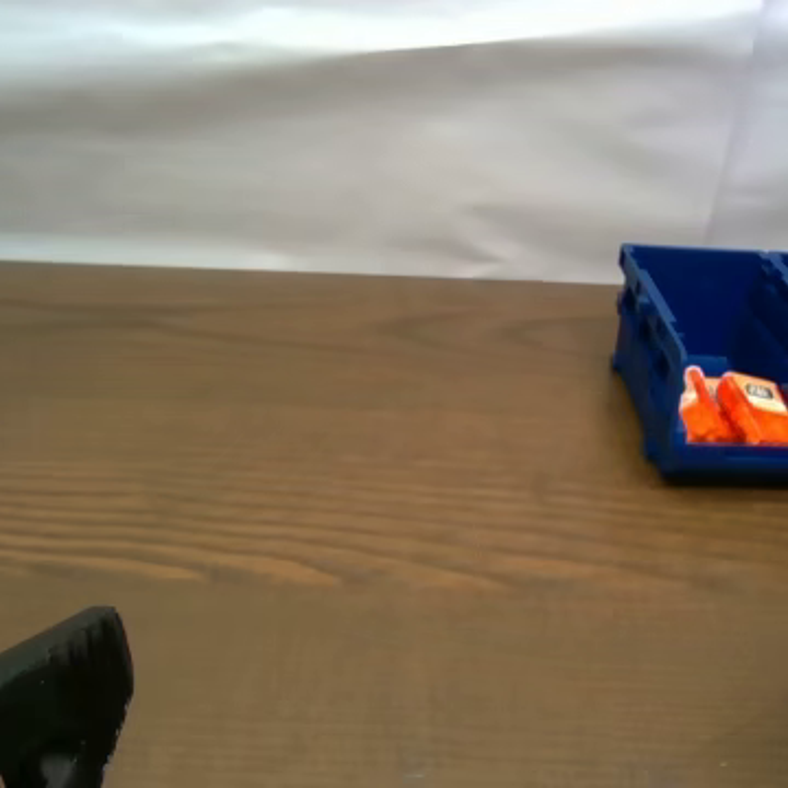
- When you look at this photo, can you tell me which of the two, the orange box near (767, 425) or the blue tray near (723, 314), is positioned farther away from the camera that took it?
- The blue tray is further.
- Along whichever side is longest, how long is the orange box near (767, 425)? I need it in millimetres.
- Roughly 48 millimetres.
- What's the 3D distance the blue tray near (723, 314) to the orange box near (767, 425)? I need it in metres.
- Around 0.117 metres, point to point.
